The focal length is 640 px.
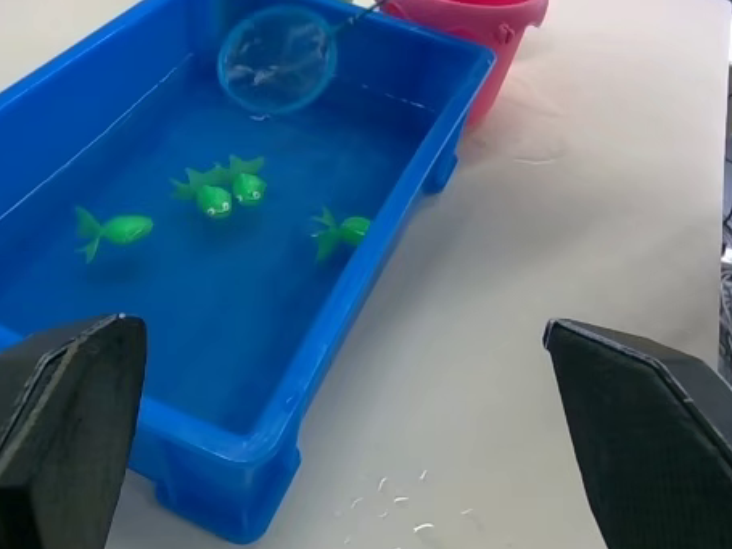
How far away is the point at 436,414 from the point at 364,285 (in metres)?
0.079

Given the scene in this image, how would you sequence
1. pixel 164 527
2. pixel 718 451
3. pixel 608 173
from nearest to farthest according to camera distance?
pixel 718 451 → pixel 164 527 → pixel 608 173

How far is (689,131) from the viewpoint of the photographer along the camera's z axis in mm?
499

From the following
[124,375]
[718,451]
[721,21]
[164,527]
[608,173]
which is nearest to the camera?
[718,451]

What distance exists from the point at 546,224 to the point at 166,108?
239mm

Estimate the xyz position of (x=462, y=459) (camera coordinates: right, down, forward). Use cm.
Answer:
(4.1, 8.0, 27.1)

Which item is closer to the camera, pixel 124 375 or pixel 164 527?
pixel 124 375

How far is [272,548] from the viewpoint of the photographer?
0.230 metres

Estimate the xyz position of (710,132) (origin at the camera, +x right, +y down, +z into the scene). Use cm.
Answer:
(26.5, -10.9, 50.2)

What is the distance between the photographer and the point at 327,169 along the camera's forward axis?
1.207 ft

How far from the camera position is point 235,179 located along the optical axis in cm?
33.9

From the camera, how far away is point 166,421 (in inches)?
7.09

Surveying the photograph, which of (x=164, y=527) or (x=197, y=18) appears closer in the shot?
(x=164, y=527)

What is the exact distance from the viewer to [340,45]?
14.91 inches

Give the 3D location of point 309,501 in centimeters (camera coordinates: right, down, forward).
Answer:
(-2.3, 9.0, 24.5)

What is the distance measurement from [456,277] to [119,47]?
0.214 m

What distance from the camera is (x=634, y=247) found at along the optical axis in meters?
0.393

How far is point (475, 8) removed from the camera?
1.217ft

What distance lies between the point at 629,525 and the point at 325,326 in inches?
6.08

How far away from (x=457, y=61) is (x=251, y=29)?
12.5 cm

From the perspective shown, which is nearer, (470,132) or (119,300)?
(119,300)

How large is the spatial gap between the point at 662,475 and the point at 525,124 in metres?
0.424

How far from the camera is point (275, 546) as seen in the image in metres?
0.230
